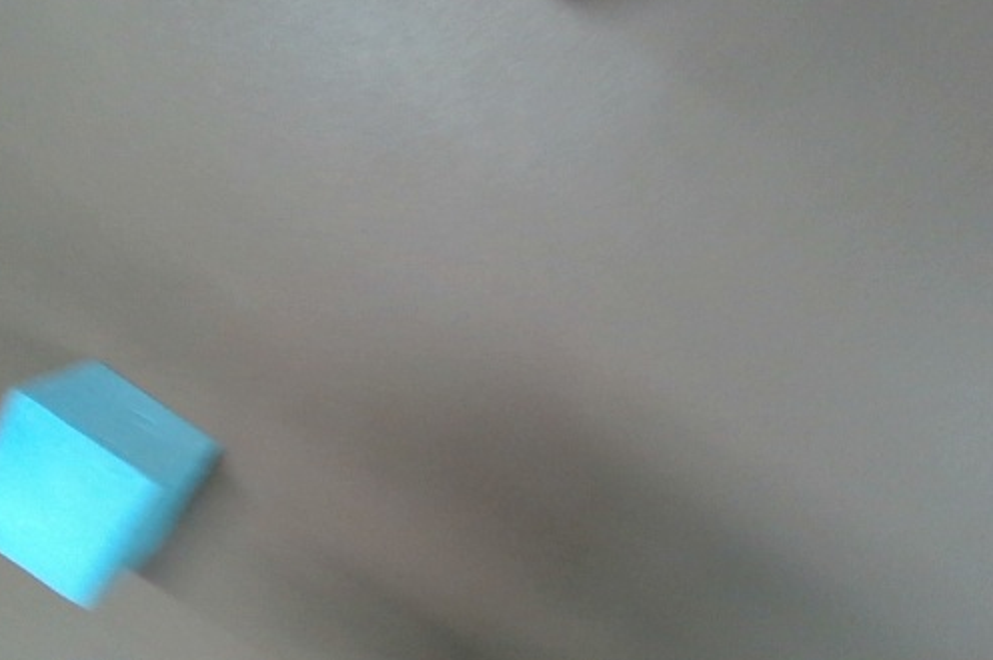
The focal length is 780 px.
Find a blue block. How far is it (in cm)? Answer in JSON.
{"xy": [87, 471], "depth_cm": 27.3}
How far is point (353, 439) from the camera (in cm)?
31.7
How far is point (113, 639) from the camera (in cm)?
35.5
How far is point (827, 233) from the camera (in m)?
0.270
